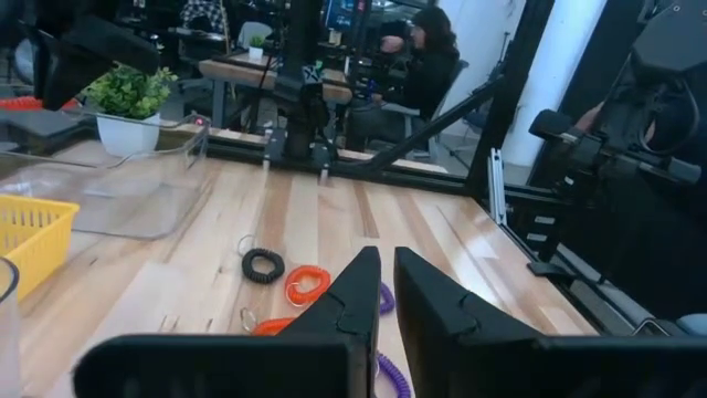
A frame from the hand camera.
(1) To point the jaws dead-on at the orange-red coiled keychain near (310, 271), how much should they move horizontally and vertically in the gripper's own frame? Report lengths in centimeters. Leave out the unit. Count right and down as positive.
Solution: [-6.0, 14.9]
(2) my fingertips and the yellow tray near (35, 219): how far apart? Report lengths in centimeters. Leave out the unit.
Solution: 36.3
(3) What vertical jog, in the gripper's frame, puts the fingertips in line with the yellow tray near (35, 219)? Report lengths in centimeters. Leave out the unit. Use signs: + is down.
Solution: 6.7
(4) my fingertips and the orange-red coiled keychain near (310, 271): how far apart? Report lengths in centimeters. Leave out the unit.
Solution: 29.3
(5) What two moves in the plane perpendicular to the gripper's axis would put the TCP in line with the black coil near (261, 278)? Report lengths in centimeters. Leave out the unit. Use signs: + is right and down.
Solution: [-10.7, 14.1]
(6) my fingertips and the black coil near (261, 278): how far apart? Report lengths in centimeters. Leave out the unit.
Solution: 28.1
